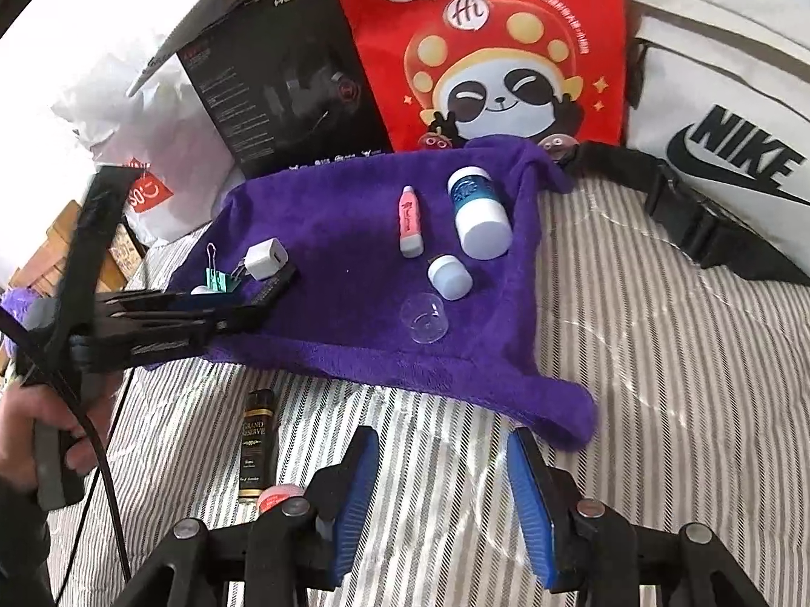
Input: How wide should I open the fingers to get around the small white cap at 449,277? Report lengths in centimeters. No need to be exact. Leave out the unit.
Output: 3
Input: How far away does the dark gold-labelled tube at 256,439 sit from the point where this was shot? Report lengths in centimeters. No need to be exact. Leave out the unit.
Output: 22
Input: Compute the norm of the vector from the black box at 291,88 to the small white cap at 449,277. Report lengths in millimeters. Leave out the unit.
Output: 280
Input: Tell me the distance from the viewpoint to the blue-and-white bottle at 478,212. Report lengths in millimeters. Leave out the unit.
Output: 237
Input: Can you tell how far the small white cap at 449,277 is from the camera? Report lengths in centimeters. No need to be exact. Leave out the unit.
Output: 23
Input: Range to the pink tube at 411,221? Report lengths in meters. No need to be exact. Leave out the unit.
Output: 0.28
